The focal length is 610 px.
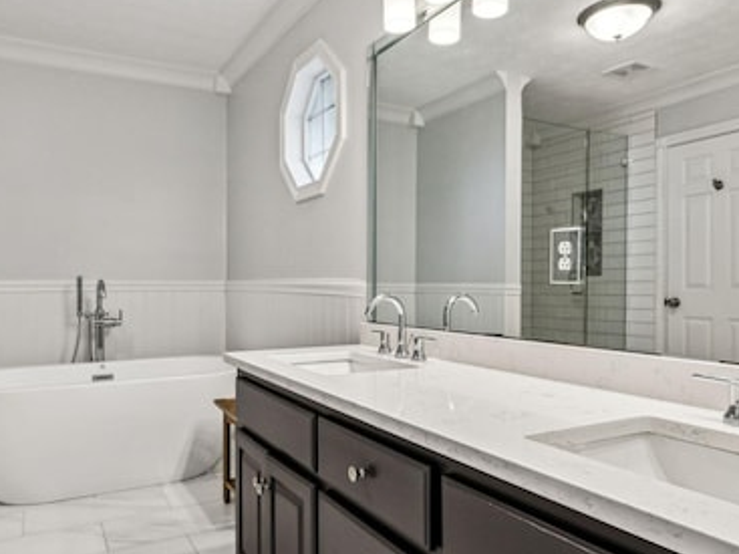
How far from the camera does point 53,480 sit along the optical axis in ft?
9.24

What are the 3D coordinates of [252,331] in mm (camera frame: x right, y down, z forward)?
(-736, 338, 3773)

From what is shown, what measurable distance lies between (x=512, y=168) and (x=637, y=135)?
1.56ft

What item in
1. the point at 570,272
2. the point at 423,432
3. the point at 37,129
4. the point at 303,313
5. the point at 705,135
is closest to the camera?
the point at 423,432

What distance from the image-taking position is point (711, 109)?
1.27m

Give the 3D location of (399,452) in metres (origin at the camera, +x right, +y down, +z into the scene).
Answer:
(0.05, 0.33, 1.16)

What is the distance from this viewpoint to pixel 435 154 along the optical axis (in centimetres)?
224

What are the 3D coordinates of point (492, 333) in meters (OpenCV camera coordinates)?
(0.37, 0.17, 1.92)

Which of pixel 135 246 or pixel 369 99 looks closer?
pixel 369 99

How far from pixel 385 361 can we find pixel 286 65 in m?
1.98

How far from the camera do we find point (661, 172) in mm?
1362

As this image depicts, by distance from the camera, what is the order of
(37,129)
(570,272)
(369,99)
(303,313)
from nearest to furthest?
1. (570,272)
2. (369,99)
3. (303,313)
4. (37,129)

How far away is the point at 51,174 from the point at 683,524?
3943 mm

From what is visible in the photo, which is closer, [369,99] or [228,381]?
[369,99]

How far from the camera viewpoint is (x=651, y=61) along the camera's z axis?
1.41 m

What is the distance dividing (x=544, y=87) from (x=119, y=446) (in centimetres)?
251

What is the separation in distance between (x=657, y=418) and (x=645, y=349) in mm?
283

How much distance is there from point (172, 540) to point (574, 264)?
1.92 meters

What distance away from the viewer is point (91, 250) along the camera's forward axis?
3866 millimetres

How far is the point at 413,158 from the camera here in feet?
7.71

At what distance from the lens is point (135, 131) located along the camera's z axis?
399cm

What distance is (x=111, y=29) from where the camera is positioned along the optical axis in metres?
3.41

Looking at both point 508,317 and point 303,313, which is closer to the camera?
point 508,317
